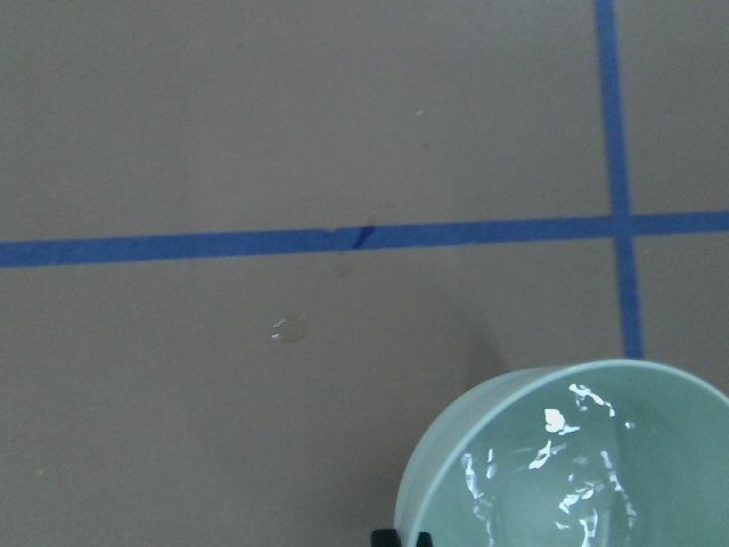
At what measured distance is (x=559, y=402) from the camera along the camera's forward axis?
21.6cm

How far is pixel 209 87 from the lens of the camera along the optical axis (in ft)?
0.710

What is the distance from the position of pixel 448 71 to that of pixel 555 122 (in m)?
0.053

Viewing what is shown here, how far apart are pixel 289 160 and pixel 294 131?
1.2cm

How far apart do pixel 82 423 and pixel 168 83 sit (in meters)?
0.141

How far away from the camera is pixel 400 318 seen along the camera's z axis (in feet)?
0.738

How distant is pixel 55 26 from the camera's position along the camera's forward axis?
0.697ft

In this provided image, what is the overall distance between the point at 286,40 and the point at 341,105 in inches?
1.40

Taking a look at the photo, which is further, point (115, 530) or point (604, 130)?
point (604, 130)

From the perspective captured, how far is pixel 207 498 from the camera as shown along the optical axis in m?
0.215

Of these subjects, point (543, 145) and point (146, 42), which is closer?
point (146, 42)

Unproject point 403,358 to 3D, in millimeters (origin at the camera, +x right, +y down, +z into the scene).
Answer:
(17, 35, 226)

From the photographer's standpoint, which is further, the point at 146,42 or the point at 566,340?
the point at 566,340

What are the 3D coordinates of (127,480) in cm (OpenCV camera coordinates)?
(-9.5, 8.2, 21.2)

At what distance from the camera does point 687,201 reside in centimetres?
24.5

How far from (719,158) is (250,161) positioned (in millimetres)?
216

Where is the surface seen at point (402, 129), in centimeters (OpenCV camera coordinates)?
(1.6, -6.3, 22.6)

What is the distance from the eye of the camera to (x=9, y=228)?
0.683ft

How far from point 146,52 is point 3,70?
2.19 inches

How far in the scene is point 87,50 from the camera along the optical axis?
0.695 feet

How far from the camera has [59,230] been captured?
0.211 meters
